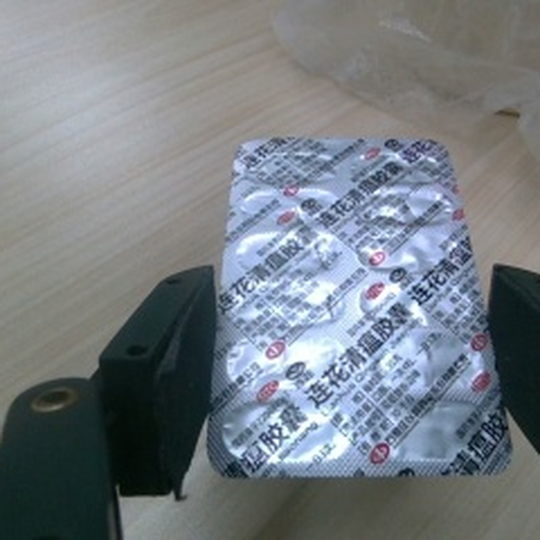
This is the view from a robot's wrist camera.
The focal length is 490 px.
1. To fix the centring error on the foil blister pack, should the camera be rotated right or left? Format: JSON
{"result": "right"}
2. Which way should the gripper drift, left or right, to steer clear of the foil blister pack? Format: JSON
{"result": "left"}
